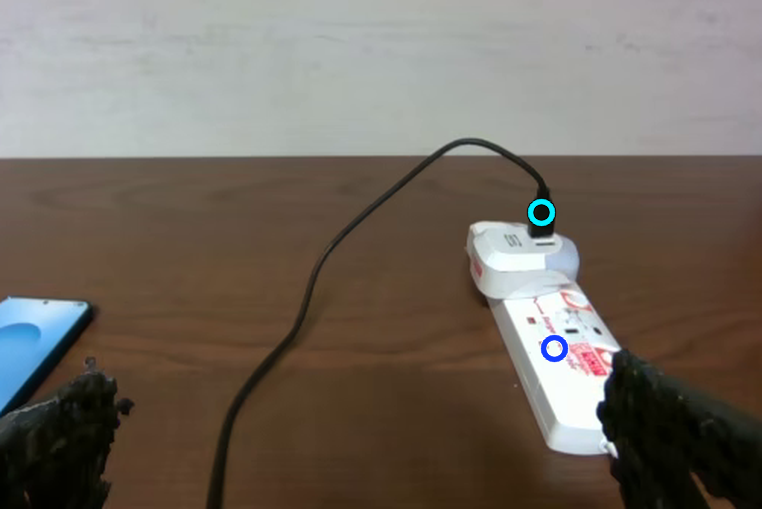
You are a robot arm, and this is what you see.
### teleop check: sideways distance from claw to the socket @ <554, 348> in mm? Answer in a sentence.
That's 126 millimeters right.

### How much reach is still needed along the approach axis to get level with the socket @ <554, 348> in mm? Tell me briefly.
170 millimeters ahead.

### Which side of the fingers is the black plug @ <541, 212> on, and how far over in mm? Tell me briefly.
Looks like 132 millimeters right.

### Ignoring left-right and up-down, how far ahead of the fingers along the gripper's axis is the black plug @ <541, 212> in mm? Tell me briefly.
237 millimeters along the approach axis.

